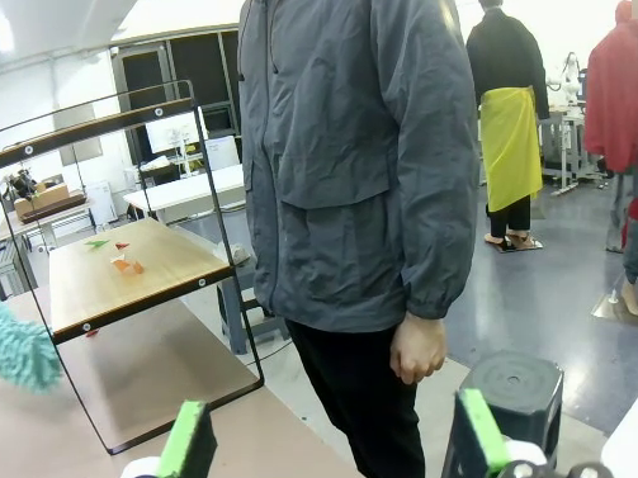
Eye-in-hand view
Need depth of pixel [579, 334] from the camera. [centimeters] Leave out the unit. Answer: 186.4
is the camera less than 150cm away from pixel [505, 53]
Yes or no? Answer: No.
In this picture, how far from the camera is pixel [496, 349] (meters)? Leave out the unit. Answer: 1.915
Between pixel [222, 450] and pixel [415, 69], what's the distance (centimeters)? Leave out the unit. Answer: 48.0
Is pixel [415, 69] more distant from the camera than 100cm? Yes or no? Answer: No.
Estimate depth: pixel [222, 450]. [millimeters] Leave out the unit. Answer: 433
